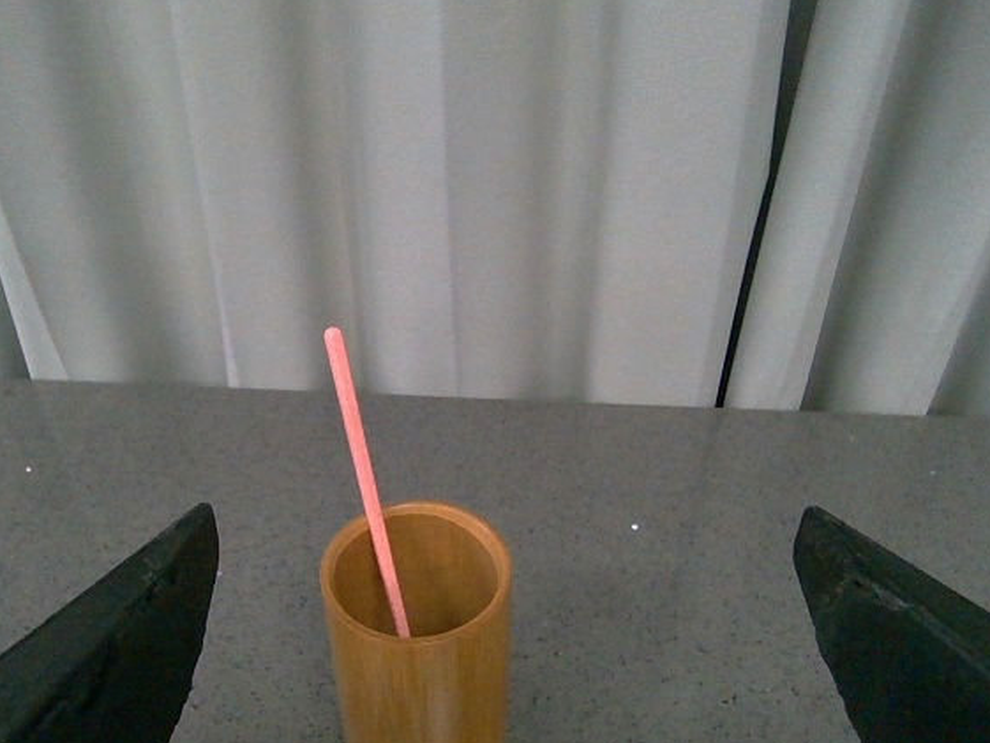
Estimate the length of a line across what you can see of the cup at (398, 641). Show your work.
Physical size: about 7.1 cm
Edges: (330, 641), (509, 641)
Apparent size = 509 - 330 = 179 px
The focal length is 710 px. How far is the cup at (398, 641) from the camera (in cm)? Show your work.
Distance = focal length * physical size / apparent size = 710 * 7.1 / 179 = 28.2 cm
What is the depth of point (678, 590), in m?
0.441
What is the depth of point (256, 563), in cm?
46.6
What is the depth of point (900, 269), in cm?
56.2
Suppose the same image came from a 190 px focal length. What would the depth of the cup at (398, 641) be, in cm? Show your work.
Distance = focal length * physical size / apparent size = 190 * 7.1 / 179 = 7.5 cm
